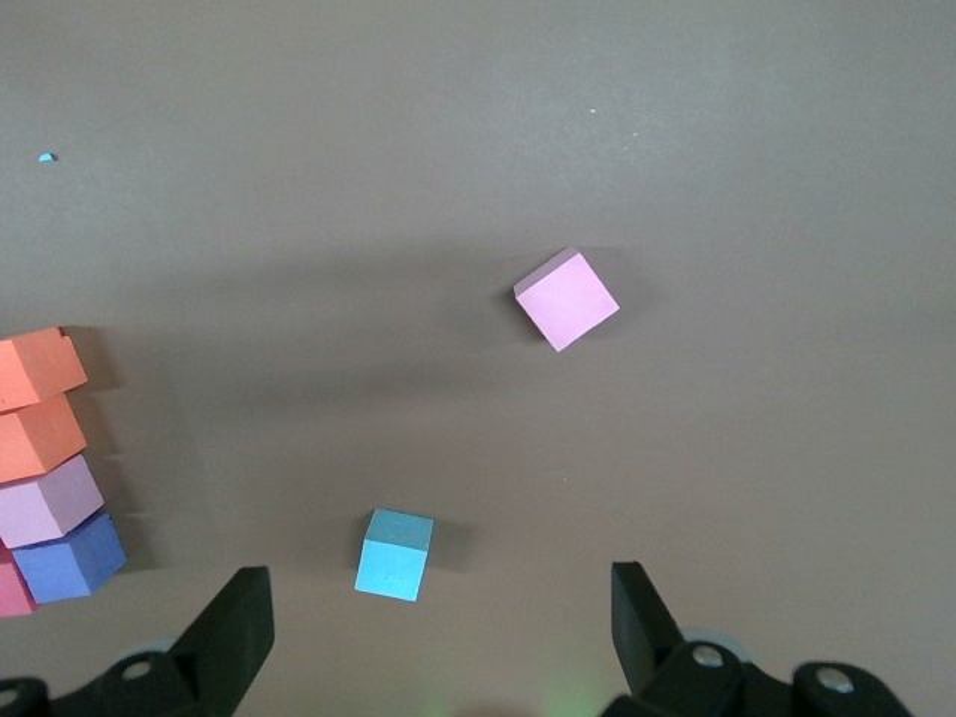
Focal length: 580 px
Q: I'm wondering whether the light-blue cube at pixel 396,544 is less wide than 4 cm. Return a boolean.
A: false
